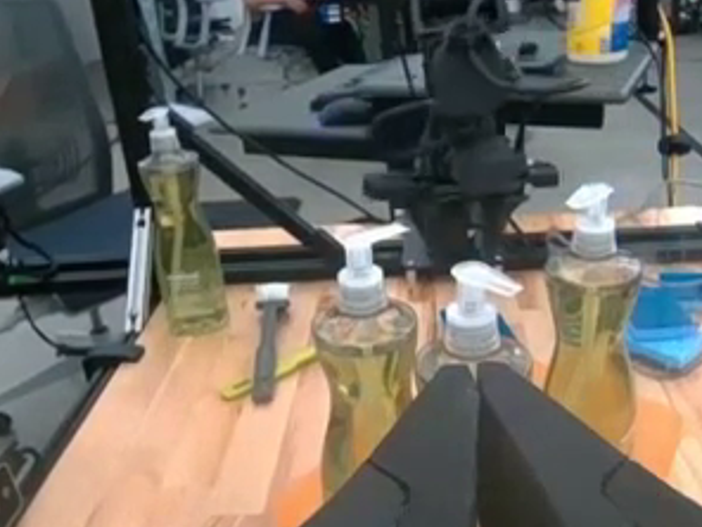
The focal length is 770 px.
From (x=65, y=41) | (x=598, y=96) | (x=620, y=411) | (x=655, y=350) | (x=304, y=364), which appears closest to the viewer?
(x=620, y=411)

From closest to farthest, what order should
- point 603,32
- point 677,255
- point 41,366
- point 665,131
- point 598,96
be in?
point 677,255 → point 598,96 → point 603,32 → point 665,131 → point 41,366

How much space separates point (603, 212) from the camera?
472mm

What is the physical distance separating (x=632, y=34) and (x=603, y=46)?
0.260 feet

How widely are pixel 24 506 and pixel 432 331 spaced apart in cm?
41.7

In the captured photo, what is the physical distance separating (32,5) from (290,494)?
6.501 feet

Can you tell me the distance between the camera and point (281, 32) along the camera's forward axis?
4.857 m

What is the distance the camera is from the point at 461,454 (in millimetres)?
75

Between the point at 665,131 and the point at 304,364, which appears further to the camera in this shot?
the point at 665,131

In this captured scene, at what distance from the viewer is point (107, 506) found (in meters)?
0.623

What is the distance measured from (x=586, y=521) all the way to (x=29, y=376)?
259.7 centimetres

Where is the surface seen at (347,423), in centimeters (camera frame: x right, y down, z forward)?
(-0.1, 9.6, 46.2)

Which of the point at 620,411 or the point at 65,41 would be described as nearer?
the point at 620,411

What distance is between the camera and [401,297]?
2.954 ft

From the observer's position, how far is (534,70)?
1289mm

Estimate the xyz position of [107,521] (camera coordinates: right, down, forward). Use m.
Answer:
(-0.187, 0.200, 0.608)

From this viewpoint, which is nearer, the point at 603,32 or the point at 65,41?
the point at 603,32

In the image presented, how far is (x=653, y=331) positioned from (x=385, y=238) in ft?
1.265

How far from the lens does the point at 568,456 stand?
0.074 metres

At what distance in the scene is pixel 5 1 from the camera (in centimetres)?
206.3

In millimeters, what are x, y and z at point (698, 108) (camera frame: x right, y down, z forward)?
(2182, -974, 4659)

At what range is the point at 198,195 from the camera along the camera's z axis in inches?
33.04

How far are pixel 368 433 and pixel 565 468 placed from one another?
391 millimetres
